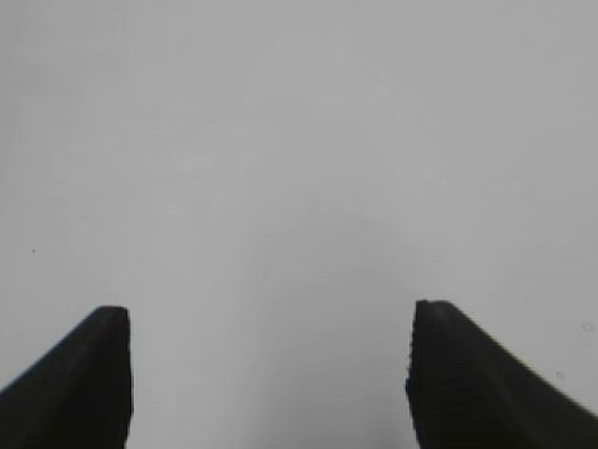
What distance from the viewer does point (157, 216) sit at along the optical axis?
41.9 centimetres

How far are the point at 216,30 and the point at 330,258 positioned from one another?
9.41 inches

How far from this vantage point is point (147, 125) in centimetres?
46.6

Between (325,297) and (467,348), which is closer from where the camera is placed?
(467,348)

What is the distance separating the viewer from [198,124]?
46.8cm

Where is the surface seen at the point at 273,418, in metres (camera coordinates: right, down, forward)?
(-0.014, 0.104, 0.345)

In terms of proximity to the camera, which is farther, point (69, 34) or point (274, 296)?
point (69, 34)

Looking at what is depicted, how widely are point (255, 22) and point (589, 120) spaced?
0.273 meters

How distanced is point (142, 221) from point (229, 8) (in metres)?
0.230

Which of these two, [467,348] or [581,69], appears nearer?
[467,348]

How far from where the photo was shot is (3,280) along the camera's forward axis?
0.388 metres

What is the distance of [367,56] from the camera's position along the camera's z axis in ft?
1.688

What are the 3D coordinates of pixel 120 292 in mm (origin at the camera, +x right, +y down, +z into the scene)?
(-109, 41, 386)

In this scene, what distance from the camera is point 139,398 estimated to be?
1.143ft

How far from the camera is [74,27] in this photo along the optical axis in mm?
527

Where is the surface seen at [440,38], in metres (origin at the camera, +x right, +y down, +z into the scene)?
(0.115, -0.153, 0.528)

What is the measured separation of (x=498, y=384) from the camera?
8.9 centimetres

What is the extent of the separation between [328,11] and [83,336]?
19.35 inches

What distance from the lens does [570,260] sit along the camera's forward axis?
1.335ft

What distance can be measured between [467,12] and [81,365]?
1.730 ft

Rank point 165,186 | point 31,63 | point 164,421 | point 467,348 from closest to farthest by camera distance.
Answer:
point 467,348, point 164,421, point 165,186, point 31,63

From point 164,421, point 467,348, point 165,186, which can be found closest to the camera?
point 467,348

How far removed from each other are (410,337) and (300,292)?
0.070 m
